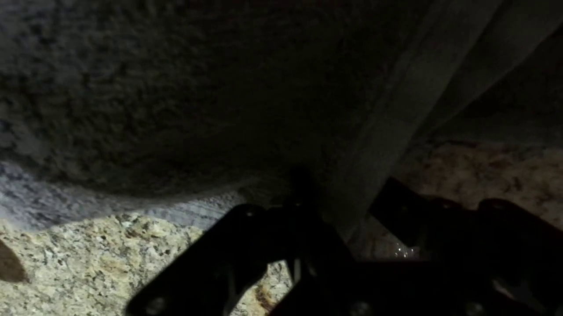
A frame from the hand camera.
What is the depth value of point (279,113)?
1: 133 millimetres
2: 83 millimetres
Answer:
1
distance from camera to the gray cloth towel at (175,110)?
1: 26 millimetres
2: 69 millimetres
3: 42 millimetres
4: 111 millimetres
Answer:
4
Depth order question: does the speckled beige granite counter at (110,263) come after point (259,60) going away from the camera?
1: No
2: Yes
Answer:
2
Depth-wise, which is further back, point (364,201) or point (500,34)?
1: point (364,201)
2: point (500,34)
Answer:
1
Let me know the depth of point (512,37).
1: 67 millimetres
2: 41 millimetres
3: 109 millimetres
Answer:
3
